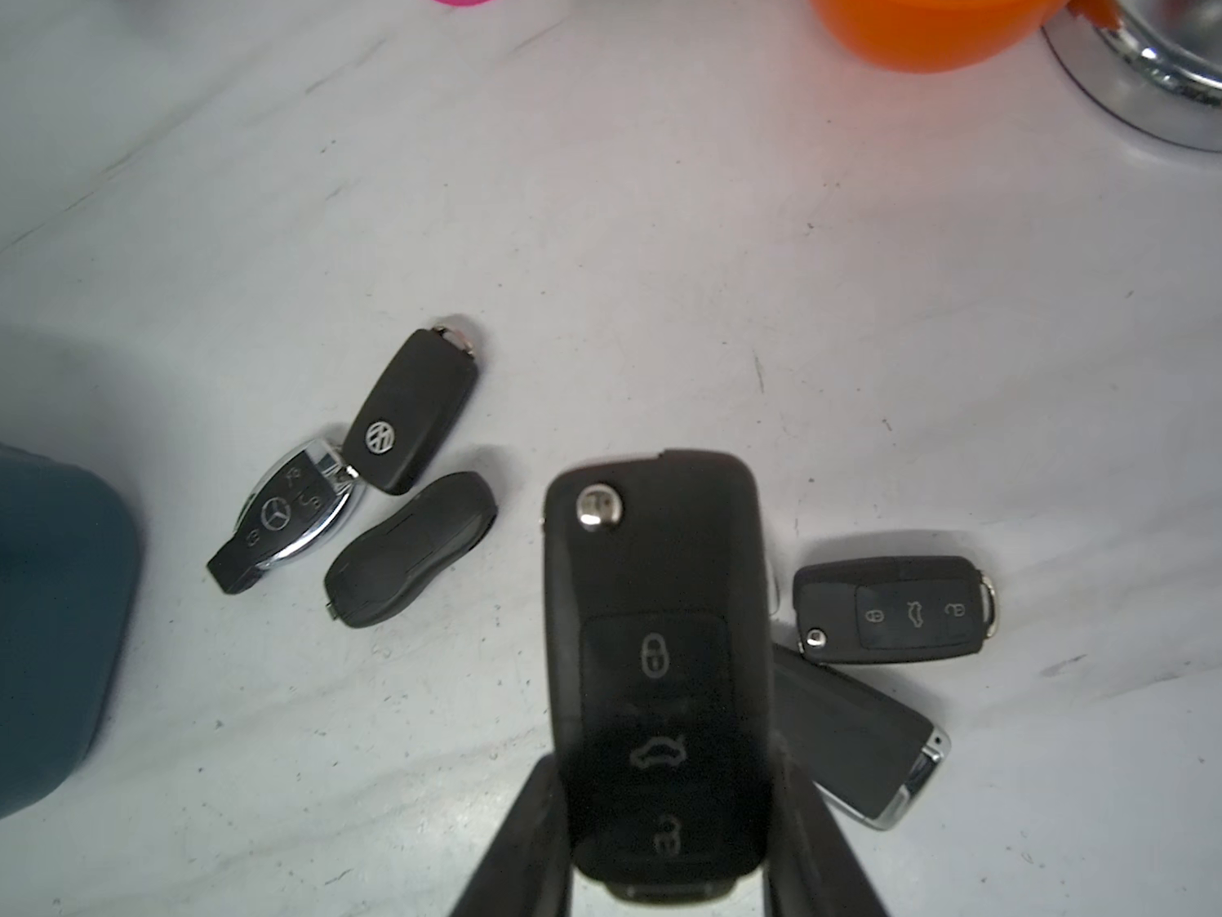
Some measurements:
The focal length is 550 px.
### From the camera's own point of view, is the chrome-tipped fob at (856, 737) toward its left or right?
right

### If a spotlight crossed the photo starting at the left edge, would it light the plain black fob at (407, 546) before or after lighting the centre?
before

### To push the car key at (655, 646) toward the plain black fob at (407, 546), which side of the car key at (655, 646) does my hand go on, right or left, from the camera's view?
right

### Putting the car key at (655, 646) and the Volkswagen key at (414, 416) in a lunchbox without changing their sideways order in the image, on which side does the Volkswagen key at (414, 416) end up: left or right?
left

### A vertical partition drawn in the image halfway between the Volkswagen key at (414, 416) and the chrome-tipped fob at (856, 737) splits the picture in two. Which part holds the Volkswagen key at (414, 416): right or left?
left

